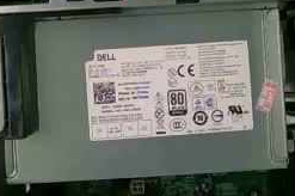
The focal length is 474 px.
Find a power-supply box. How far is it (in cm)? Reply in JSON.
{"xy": [151, 98], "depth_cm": 22.2}
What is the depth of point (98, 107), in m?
0.221
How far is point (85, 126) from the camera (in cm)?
22.1
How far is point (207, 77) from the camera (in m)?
0.222
